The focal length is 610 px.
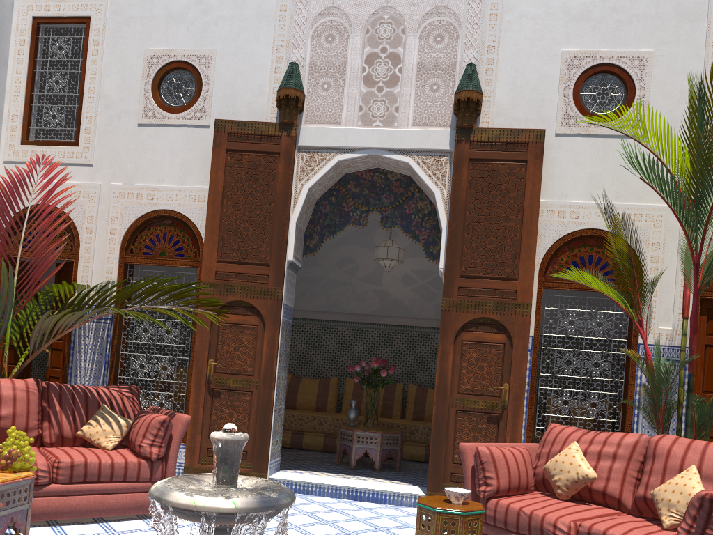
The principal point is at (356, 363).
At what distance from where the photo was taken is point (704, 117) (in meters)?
2.82

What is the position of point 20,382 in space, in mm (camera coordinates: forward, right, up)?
(3269, -1801, -101)

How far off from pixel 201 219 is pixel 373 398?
6.37ft

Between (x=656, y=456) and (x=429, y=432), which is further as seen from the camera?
(x=429, y=432)

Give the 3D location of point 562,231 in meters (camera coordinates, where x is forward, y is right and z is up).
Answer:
(3.96, 1.34, 0.86)

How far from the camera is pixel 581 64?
398 cm

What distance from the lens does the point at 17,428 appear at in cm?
318

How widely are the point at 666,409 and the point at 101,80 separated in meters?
4.38

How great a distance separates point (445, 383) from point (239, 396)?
4.59 ft

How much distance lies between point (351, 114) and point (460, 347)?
5.81ft

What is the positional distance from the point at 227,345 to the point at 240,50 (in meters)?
2.11

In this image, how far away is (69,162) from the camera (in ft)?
14.7

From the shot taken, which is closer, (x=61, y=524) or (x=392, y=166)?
(x=61, y=524)

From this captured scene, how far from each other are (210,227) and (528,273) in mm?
2160

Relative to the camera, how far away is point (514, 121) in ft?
13.2

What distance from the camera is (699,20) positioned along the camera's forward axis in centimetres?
389

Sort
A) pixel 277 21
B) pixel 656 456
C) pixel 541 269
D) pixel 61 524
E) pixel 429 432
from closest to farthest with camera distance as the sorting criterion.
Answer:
1. pixel 656 456
2. pixel 61 524
3. pixel 541 269
4. pixel 277 21
5. pixel 429 432

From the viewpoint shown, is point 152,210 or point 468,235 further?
point 152,210

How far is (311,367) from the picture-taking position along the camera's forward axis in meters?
6.54

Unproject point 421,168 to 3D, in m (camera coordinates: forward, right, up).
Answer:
(4.11, 0.44, 1.32)

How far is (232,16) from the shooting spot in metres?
4.35

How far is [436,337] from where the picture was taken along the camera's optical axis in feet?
20.8

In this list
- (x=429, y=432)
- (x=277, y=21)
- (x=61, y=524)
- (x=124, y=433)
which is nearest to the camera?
(x=61, y=524)
